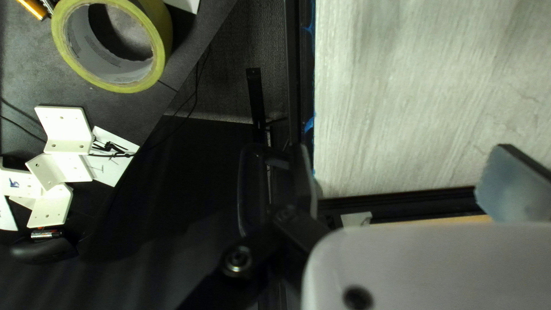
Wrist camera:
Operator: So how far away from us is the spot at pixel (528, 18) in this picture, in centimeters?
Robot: approximately 19.8 cm
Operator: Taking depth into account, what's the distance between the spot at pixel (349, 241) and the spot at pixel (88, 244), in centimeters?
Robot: approximately 65.6 cm
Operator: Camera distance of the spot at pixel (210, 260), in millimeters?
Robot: approximately 746 mm
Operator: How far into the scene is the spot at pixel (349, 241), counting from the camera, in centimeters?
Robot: approximately 8.0 cm
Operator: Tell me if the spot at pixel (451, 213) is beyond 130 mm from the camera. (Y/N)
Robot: Y
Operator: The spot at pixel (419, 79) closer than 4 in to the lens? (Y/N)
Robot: N
